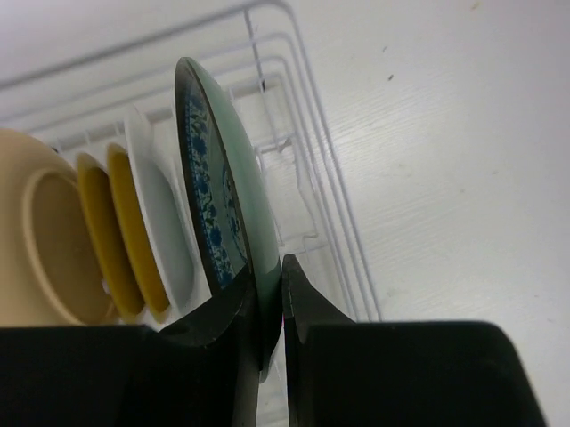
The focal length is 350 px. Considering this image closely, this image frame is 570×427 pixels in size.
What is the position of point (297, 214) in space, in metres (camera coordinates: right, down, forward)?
(0.011, -0.001, 0.359)

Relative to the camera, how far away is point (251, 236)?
4.39 inches

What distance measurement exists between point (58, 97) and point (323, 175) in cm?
29.0

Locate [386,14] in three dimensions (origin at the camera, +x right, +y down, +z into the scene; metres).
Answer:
(0.101, -0.204, 0.352)

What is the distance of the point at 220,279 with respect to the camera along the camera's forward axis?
210mm

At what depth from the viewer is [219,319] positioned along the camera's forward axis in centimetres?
8.0

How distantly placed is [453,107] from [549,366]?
0.279 meters

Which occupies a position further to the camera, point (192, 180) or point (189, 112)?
point (192, 180)

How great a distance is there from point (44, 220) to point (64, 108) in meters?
0.199

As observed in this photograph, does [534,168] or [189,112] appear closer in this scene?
[189,112]

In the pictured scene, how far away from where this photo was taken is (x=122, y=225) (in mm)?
215

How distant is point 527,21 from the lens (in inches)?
13.68

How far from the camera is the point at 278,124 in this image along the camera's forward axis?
35.8cm

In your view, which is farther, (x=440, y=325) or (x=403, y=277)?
(x=403, y=277)

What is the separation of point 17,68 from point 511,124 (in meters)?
0.513

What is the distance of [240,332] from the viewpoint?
2.79 inches

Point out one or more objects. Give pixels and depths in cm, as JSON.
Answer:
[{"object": "teal patterned plate", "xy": [241, 200], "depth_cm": 11.2}]

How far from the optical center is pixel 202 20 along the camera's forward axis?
0.358 meters
